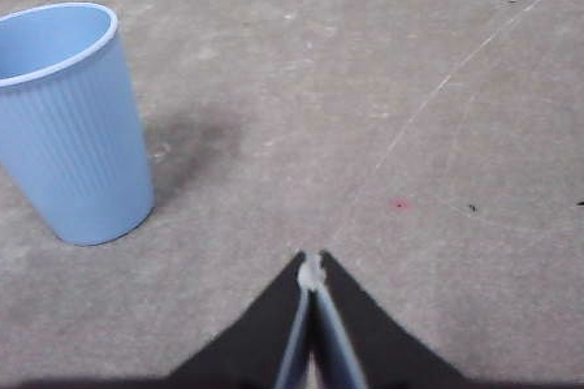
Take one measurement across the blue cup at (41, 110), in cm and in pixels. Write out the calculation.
Real span ≈ 12.2 cm
Opposite edges: (19, 11), (71, 242)
Apparent span = √((71 − 19)² + (242 − 11)²) = 237 px
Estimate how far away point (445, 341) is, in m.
0.238
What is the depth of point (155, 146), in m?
0.380
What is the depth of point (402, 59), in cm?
42.5
